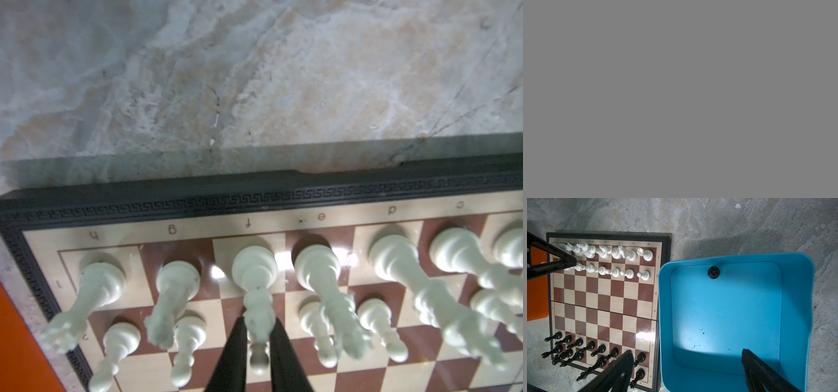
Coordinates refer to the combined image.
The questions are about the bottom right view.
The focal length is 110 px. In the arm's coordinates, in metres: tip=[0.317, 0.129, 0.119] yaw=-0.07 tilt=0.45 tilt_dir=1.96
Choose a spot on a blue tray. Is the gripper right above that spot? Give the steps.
Blue tray: at (661, 298)
Spot straight below the gripper: (698, 318)
Offset right in the image: about -0.049 m
Offset up in the image: about 0.040 m
Image right, in the arm's axes = (cos(yaw), sin(yaw)) = (cos(-0.07), sin(-0.07)) = (0.998, -0.070)
Image up, in the arm's axes = (-sin(yaw), cos(yaw)) = (0.070, 0.998)
Move = offset right * image right + offset up * image up = -0.049 * (0.998, -0.070) + 0.040 * (0.070, 0.998) = (-0.046, 0.043) m
Goal = tip + move = (0.317, 0.129) + (-0.046, 0.043) = (0.271, 0.172) m
Length of the move = sqrt((-0.046)^2 + 0.043^2) = 0.063 m
Lined up (within 0.02 m)? 0.063 >= 0.02, so no
